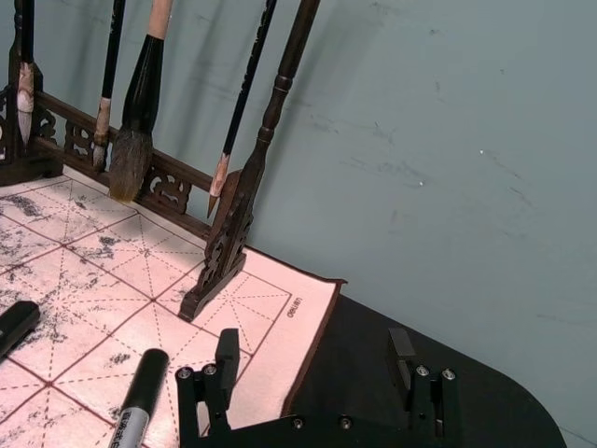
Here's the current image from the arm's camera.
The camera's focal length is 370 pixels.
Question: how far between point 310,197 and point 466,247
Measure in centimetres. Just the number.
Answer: 17.4

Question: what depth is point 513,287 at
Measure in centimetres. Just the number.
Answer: 38.1

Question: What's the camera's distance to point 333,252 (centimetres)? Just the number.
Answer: 42.0

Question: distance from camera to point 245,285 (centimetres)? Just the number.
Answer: 37.7

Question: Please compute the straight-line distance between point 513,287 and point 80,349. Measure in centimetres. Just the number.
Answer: 40.0

